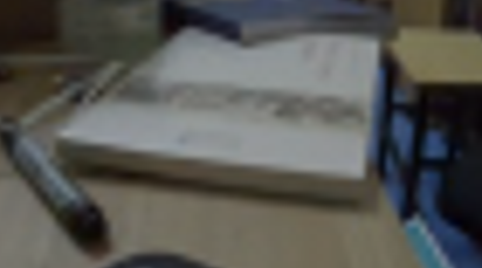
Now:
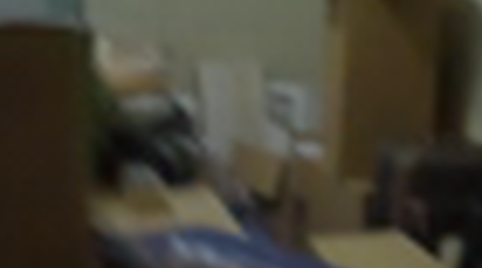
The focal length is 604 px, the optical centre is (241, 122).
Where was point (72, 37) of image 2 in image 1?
out of view
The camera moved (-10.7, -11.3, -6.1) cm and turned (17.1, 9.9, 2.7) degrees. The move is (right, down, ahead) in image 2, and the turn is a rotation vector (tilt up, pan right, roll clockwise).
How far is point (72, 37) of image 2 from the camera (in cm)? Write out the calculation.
In image 1: out of view, so can't triangulate
Depth by eye: about 54.7 cm
